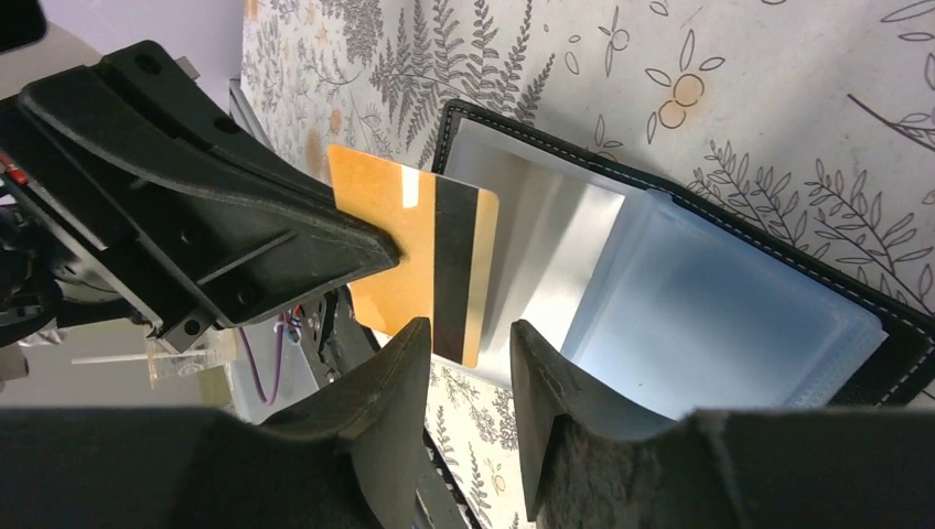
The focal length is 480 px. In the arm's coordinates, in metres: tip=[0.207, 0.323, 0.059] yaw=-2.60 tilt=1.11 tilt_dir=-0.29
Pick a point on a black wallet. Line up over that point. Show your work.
Black wallet: pixel (894, 375)
Spot straight below the gripper: (562, 309)
Offset right in the picture ≈ 0.092 m
Offset up in the picture ≈ 0.000 m
Picture right, in the arm's axes = (cos(yaw), sin(yaw)) = (cos(-2.60), sin(-2.60)) = (-0.857, -0.516)
Picture up, in the arm's axes = (-sin(yaw), cos(yaw)) = (0.516, -0.857)
Move = offset right · picture right + offset up · picture up = 0.092 · (-0.857, -0.516) + 0.000 · (0.516, -0.857) = (-0.079, -0.047) m
Goal = tip + move = (0.207, 0.323) + (-0.079, -0.047) = (0.128, 0.276) m
Length of the move = √((-0.079)² + (-0.047)²) = 0.092 m
Lined up already (within 0.02 m)? 0.092 ≥ 0.02, so no
